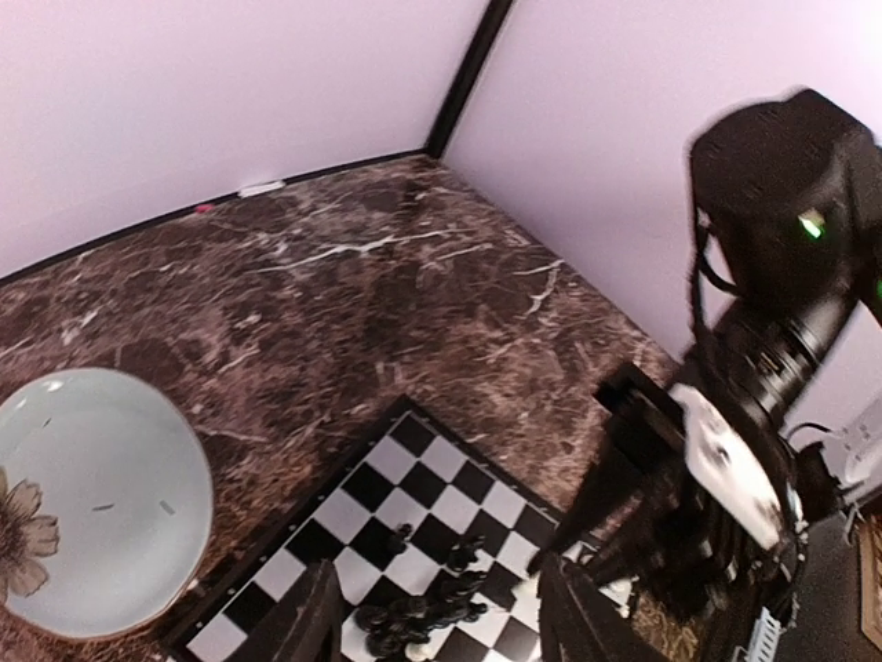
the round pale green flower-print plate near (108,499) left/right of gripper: left
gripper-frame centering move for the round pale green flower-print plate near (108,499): left by 225 mm, down by 124 mm
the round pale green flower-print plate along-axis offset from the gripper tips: 129 mm
